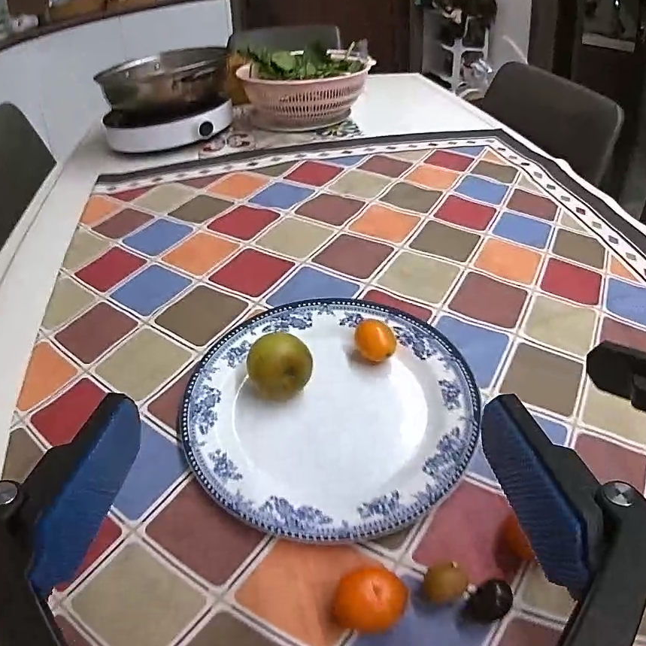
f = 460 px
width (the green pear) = 5 cm
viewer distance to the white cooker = 73 cm
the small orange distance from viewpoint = 36 cm
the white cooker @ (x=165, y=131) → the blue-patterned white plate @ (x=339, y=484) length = 64 cm
